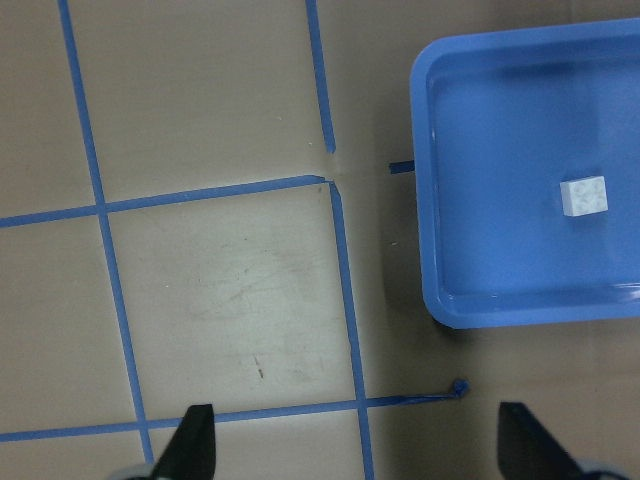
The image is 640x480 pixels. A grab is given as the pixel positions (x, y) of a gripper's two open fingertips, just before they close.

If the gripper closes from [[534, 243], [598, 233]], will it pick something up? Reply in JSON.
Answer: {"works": false, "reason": "misses"}

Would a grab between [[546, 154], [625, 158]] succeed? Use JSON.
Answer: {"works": false, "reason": "misses"}

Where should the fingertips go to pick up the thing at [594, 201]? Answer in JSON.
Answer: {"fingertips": [[549, 201], [608, 189]]}

